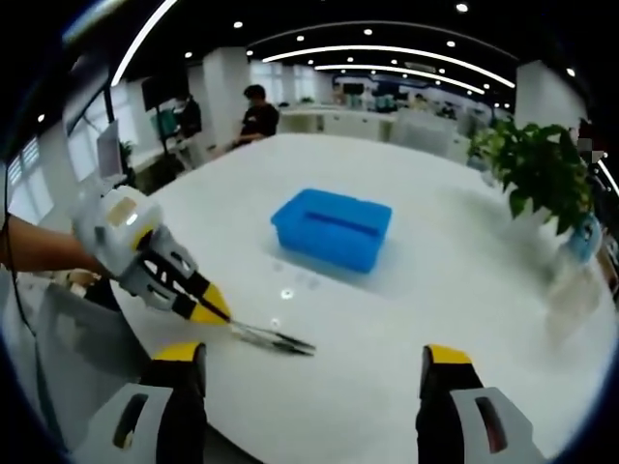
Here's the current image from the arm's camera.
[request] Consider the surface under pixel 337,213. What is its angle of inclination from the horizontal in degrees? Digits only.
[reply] 77
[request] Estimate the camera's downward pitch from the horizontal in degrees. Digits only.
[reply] 38
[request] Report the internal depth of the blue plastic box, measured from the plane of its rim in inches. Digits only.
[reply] 2
